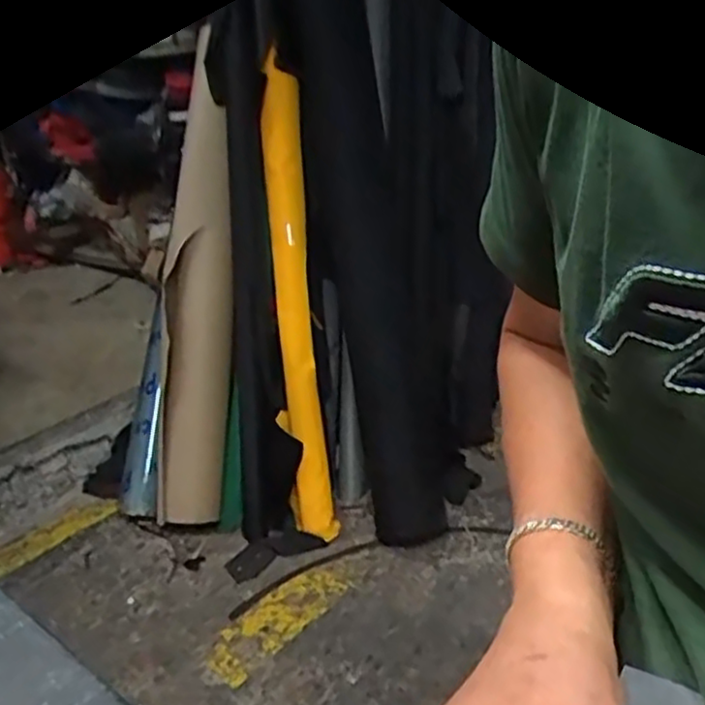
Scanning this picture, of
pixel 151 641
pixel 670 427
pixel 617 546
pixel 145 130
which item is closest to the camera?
pixel 670 427

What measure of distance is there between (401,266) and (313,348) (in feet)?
1.12

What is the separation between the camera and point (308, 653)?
143.4 centimetres

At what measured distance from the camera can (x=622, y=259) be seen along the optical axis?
25.3cm

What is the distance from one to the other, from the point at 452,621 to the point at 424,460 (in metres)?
0.55

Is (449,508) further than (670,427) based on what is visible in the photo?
Yes

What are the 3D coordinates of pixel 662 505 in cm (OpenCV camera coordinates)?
(12.3, 6.0, 28.6)

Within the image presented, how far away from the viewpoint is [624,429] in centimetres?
28.6

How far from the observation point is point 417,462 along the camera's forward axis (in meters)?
1.94

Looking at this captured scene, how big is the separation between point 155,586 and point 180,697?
1.118 feet

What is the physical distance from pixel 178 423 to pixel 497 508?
816 millimetres

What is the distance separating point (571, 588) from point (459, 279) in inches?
70.39

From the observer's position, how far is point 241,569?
170.0 centimetres

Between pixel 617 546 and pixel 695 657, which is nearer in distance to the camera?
pixel 695 657

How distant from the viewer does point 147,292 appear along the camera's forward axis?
284.6 cm

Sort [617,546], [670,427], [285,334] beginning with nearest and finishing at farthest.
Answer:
[670,427] → [617,546] → [285,334]

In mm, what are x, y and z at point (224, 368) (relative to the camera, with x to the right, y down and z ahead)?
(-330, 41, 1856)

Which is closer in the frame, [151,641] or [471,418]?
[151,641]

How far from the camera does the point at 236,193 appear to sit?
1.84 m

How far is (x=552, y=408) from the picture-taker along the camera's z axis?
0.40 meters

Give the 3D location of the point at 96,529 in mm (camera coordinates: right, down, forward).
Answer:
(-658, 454, 1852)

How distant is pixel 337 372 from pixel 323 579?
0.53m

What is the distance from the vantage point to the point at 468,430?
2.02 metres
